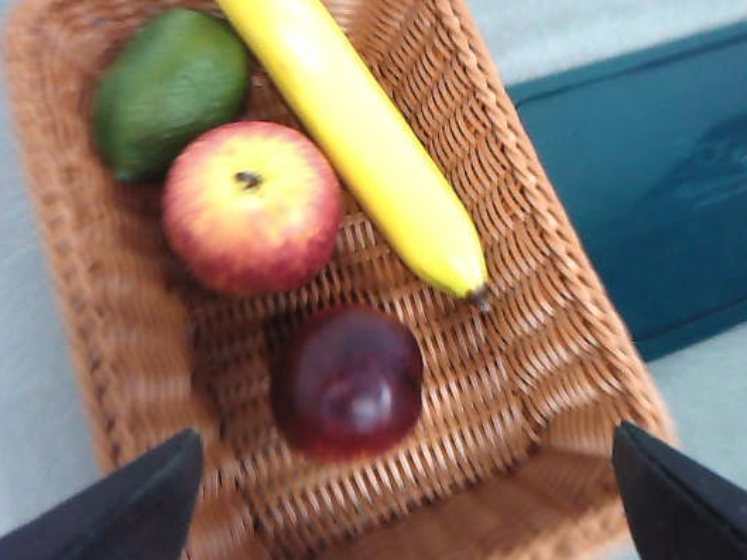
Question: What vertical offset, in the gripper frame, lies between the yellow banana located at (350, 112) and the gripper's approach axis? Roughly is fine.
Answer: up 46 millimeters

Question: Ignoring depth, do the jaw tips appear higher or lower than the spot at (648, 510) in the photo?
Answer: higher

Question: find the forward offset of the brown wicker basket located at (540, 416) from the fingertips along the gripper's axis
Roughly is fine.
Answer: 147 millimeters

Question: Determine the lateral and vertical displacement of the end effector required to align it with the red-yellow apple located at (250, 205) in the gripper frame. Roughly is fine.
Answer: left 61 millimeters, up 17 millimeters

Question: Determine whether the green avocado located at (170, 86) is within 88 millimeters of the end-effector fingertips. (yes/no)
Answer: no

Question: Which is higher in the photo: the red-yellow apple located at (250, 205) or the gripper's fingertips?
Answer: the red-yellow apple located at (250, 205)

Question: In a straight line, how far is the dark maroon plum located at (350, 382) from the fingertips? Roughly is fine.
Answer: 108 millimeters

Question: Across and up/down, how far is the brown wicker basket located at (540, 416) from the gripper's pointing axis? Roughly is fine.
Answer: right 58 millimeters, down 85 millimeters

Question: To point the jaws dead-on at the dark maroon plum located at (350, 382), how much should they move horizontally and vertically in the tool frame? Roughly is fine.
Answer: left 22 millimeters, down 40 millimeters

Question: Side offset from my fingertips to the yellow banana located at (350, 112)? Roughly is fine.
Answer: left 27 millimeters

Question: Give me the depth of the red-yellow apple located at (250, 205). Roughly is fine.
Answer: 239 millimeters

